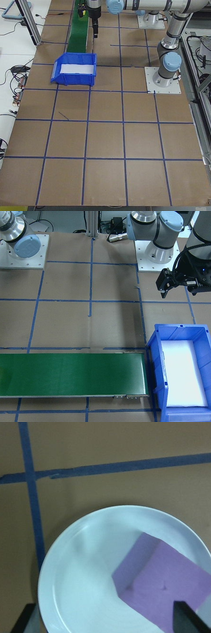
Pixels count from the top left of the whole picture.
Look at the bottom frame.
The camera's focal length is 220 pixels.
- Tell me how far it is between the pale blue round plate at (82, 570) and the point at (26, 578). Roughly is fine.
- It's about 0.07 metres.
- In this picture, how far from the camera is the point at (62, 507)? Roughly is fine.
- The point at (62, 507) sits about 0.24 metres away.
- How far are the point at (167, 465) and the point at (85, 583) from each other? Roughly is fine.
- I'd say 0.16 metres.
